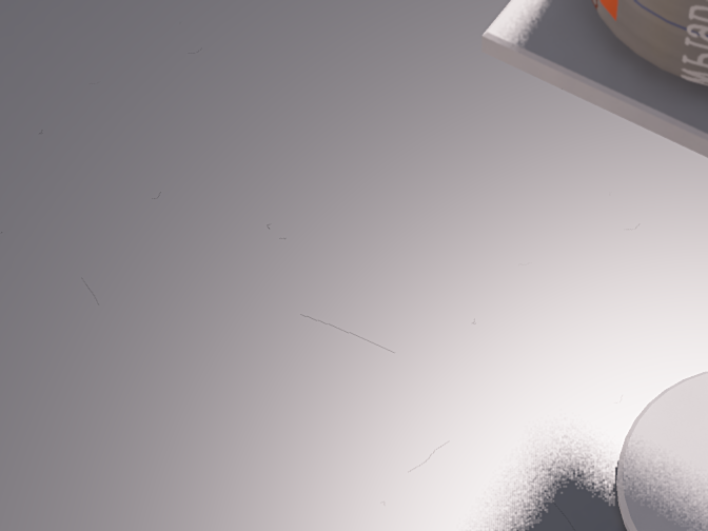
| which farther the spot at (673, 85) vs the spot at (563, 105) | The spot at (563, 105). |
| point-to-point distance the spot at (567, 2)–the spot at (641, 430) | 29.7 centimetres. |
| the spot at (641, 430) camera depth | 67.7 centimetres. |
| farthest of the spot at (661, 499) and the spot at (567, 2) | The spot at (661, 499). |
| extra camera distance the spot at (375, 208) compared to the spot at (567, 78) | 34.8 centimetres. |
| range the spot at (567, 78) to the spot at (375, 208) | 35.1 centimetres. |
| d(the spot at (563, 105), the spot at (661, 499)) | 20.4 centimetres. |
